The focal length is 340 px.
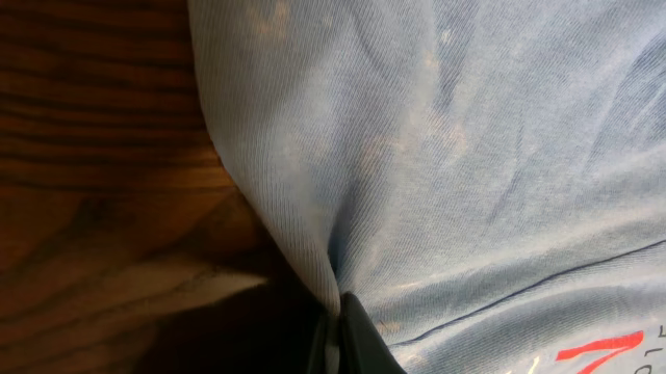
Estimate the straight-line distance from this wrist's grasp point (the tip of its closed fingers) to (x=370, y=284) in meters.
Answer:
0.016

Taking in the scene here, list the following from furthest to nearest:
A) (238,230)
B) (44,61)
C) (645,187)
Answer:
(645,187)
(238,230)
(44,61)

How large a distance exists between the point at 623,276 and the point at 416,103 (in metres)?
0.136

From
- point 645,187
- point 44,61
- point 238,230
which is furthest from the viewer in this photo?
point 645,187

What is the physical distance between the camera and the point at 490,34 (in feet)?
0.283

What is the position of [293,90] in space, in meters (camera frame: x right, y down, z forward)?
(-0.009, -0.022, 0.077)

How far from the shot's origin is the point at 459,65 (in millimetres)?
87

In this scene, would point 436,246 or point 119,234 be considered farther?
point 436,246

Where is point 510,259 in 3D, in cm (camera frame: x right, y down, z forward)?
(6.3, 2.6, 12.1)

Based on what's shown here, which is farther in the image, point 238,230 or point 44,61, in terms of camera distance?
point 238,230

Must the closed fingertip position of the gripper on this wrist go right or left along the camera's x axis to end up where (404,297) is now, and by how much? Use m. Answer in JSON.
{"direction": "right", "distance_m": 0.024}

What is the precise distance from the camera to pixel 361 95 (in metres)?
0.083

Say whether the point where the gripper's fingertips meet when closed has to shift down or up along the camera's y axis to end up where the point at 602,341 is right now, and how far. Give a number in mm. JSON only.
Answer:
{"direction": "down", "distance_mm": 40}

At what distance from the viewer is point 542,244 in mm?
123

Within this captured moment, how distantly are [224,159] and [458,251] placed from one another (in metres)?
0.079

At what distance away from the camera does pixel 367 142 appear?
0.288 ft

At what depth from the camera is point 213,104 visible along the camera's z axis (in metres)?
0.074

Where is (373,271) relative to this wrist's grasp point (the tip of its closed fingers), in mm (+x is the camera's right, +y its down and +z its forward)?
(13, -8, 8)

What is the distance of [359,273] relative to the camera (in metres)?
0.102

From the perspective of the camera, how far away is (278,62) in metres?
0.074

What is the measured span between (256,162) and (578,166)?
105 mm

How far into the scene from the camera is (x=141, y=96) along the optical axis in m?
0.071

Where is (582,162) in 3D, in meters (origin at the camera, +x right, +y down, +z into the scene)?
(0.083, -0.009, 0.112)

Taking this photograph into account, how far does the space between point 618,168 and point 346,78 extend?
0.106m

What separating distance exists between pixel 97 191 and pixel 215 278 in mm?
36

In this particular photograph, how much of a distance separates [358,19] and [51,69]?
63 millimetres
